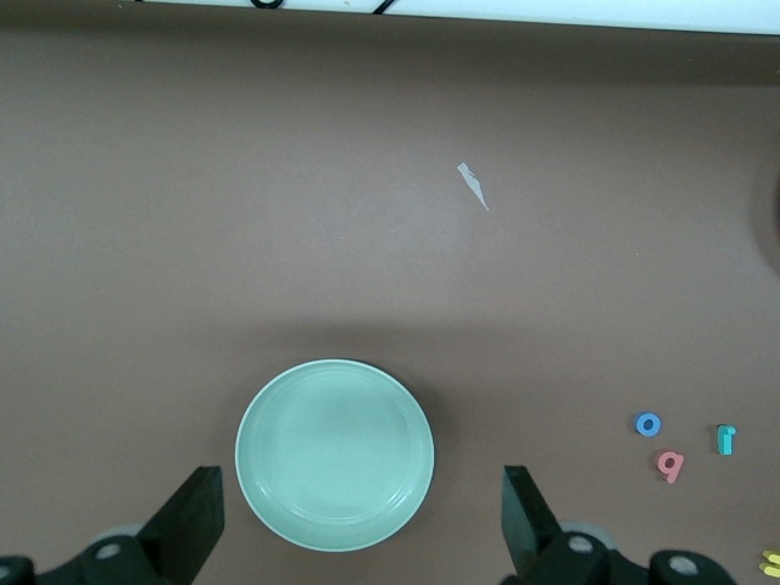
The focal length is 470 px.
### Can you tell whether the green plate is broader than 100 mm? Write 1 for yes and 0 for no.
1

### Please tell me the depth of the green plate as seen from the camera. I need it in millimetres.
491 mm.

